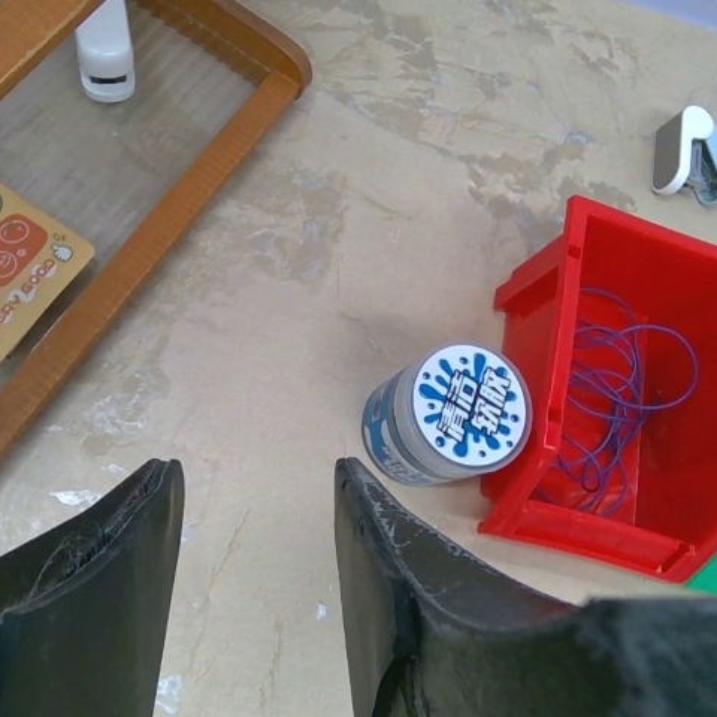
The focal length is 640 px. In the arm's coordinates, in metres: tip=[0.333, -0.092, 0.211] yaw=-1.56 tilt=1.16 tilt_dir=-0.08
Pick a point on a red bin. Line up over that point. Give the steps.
Red bin: pixel (687, 283)
Going straight down, the gripper lands at: (195, 530)
Gap right in the picture ≈ 0.271 m
Gap up in the picture ≈ 0.138 m
Picture right, in the arm's axes = (cos(yaw), sin(yaw)) = (cos(-1.56), sin(-1.56)) = (0.011, -1.000)
Picture up, in the arm's axes = (-sin(yaw), cos(yaw)) = (1.000, 0.011)
Move = gap right × picture right + gap up × picture up = 0.271 × (0.011, -1.000) + 0.138 × (1.000, 0.011) = (0.141, -0.269) m
Target = tip + move = (0.333, -0.092) + (0.141, -0.269) = (0.474, -0.361) m
Length of the move = √(0.141² + (-0.269)²) = 0.304 m
Lined up before the move (within 0.02 m)? 0.304 ≥ 0.02, so no
